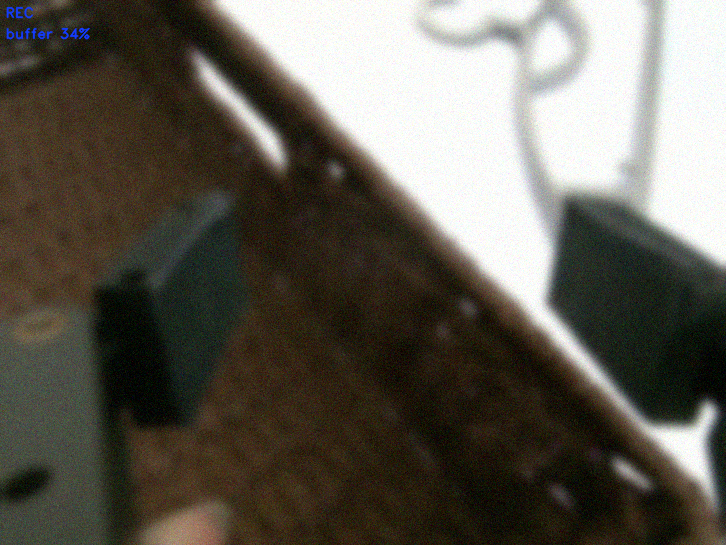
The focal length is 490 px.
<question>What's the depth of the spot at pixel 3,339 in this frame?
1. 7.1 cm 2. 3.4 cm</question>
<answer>1</answer>
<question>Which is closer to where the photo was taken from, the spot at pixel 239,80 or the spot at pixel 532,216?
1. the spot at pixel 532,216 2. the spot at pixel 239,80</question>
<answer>2</answer>
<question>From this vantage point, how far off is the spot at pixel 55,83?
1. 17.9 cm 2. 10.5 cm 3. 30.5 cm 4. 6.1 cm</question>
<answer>3</answer>
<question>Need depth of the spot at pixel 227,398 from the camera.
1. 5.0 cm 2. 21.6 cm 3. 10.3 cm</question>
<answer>2</answer>
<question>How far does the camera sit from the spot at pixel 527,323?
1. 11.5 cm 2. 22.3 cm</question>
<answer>1</answer>
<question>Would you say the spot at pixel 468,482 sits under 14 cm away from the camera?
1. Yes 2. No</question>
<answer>2</answer>
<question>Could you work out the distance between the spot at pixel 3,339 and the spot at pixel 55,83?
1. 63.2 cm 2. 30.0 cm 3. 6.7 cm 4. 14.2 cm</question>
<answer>2</answer>
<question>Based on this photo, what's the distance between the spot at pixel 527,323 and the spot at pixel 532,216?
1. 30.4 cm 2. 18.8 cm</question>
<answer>2</answer>
